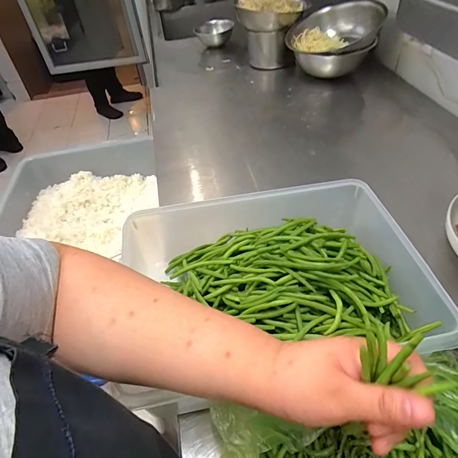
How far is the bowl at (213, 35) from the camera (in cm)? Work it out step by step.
Edge pixels: (193, 30), (232, 30)
Physical size ≈ 14.5 cm
Apparent size = 232 − 193 = 39 px
Focal length ≈ 340 px
Depth = focal length × physical size / apparent size = 340 × 14.5 / 39 = 126.4 cm
